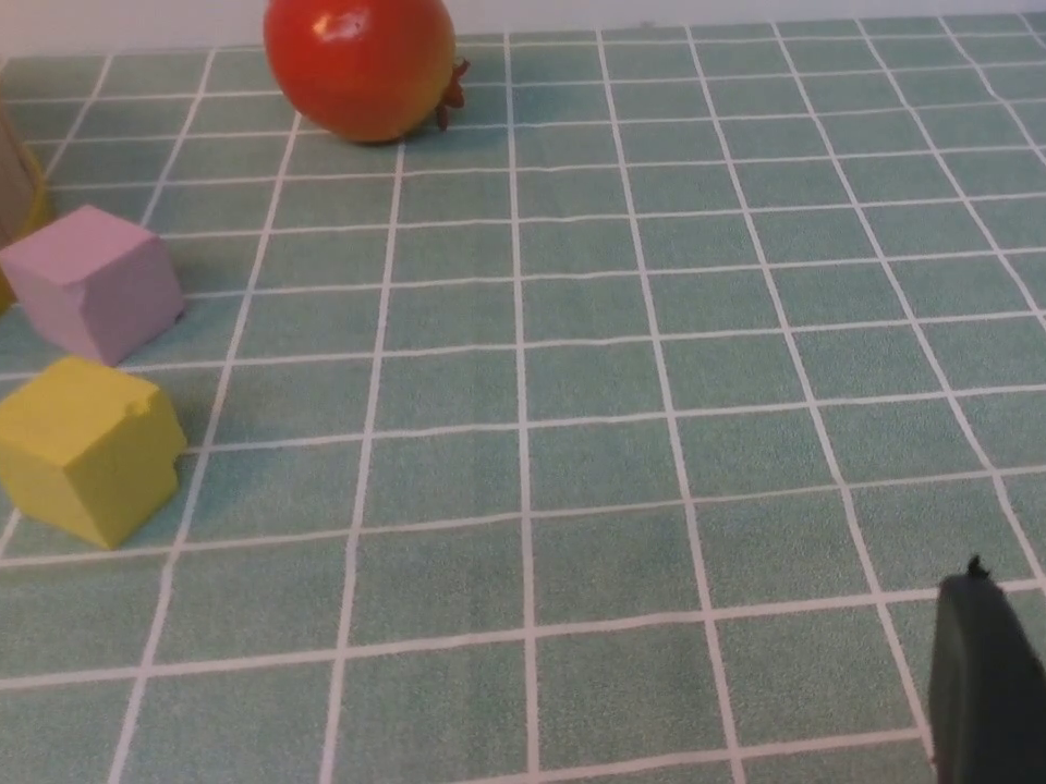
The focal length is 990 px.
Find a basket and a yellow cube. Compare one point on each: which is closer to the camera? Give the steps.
Basket: at (8, 210), depth ≈ 35.3 cm
Yellow cube: at (80, 439), depth ≈ 26.3 cm
Comparison: 26.3 < 35.3
Closer: yellow cube
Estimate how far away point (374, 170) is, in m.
0.43
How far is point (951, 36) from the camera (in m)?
0.55
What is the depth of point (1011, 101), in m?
0.50
